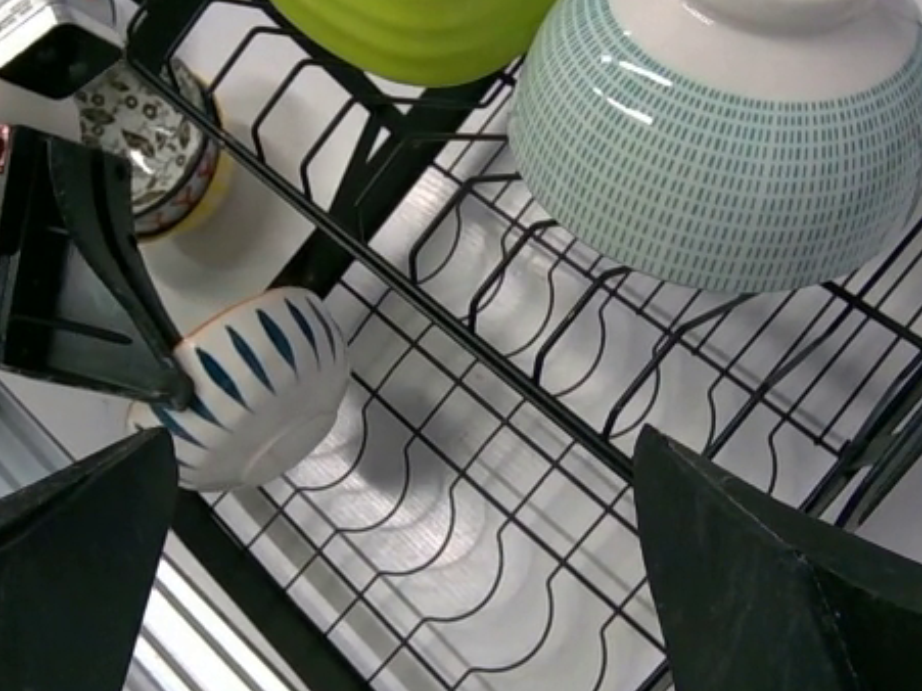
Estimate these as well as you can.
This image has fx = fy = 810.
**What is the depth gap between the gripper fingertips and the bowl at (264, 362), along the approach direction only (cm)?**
Around 13 centimeters

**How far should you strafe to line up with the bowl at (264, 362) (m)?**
Left: 0.07 meters

